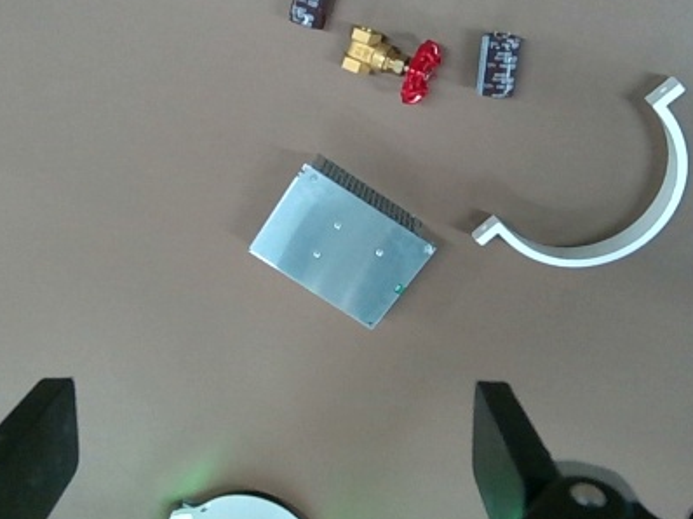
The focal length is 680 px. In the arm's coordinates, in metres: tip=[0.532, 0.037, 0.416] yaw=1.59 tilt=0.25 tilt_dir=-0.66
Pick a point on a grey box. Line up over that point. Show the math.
Grey box: at (336, 237)
Where the gripper would land: (383, 96)
Gap right in the image ~ -0.036 m
Gap up in the image ~ -0.114 m
Image right, in the arm's axes = (cos(yaw), sin(yaw)) = (cos(1.59), sin(1.59)) = (-0.019, 1.000)
Image up, in the arm's axes = (-sin(yaw), cos(yaw)) = (-1.000, -0.019)
Move = gap right * image right + gap up * image up = -0.036 * (-0.019, 1.000) + (-0.114) * (-1.000, -0.019) = (0.115, -0.034) m
Target = tip + move = (0.532, 0.037) + (0.115, -0.034) = (0.647, 0.003) m
Distance to move = sqrt(0.115**2 + (-0.034)**2) = 0.120 m
Already lined up (within 0.02 m)? 0.120 >= 0.02, so no
